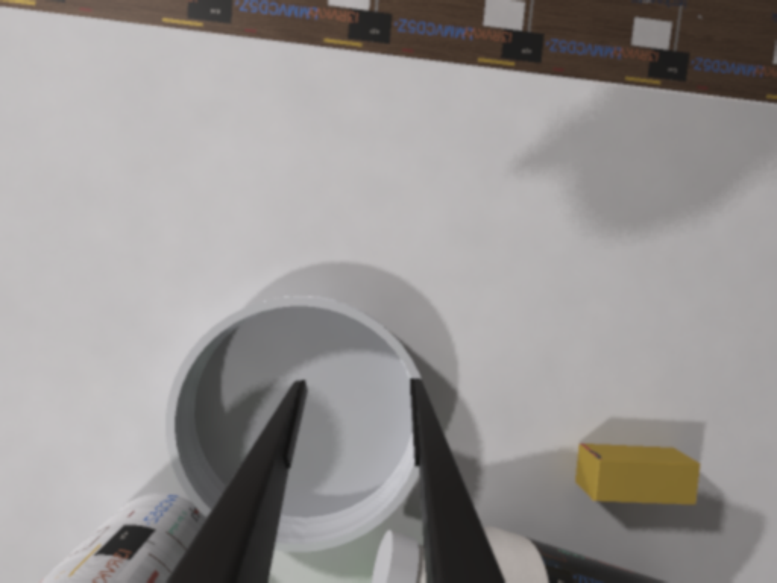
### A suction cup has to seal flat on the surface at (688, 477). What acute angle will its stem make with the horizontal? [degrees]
90°.

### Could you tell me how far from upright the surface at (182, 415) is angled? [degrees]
4°.

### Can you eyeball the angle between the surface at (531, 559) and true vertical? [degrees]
13°.

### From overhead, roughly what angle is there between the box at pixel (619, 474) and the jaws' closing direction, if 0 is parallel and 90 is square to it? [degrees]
5°.

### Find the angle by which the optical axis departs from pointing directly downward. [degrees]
5°.

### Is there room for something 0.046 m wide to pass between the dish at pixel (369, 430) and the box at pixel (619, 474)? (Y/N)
Y.

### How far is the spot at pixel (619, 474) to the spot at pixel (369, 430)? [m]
0.131 m.

